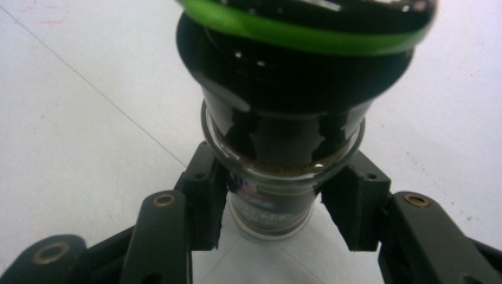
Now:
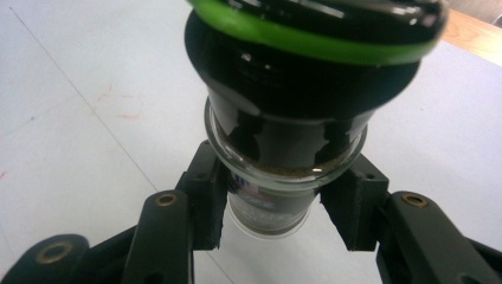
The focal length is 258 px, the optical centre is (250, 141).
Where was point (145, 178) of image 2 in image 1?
[64, 64]
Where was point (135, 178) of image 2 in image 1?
[55, 64]
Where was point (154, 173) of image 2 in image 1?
[74, 60]
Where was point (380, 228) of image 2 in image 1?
on the gripper
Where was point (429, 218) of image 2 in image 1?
on the gripper
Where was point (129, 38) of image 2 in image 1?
out of view
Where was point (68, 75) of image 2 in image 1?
out of view
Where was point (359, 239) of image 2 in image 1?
on the gripper
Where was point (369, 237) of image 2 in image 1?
on the gripper
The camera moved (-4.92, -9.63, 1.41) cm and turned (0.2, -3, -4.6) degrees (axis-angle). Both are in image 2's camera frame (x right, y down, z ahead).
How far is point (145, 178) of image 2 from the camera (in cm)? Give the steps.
Same point in image 1: (64, 64)
Lens distortion: small
Corrected for the turn = (64, 64) rotated by (-0.2, 3, 4.6) degrees = (90, 54)
Parallax in y = 54 - 178 = -124 px
Pixels from centre = 54 - 141 = -87 px
Depth = (focal length * move down - pixels from centre * move ahead) / parallax = (258 * (-9.63) - (-87) * 1.41) / (-124) = (-2484.54 - (-122.67)) / (-124) = -2361.87 / (-124) = 19.0 cm
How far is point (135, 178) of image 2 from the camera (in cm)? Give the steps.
Same point in image 1: (55, 64)
Lens distortion: small
Corrected for the turn = (55, 64) rotated by (-0.2, 3, 4.6) degrees = (82, 53)
Parallax in y = 53 - 178 = -125 px
Pixels from centre = 53 - 141 = -88 px
Depth = (focal length * move down - pixels from centre * move ahead) / parallax = (258 * (-9.63) - (-88) * 1.41) / (-125) = (-2484.54 - (-124.08)) / (-125) = -2360.46 / (-125) = 18.9 cm
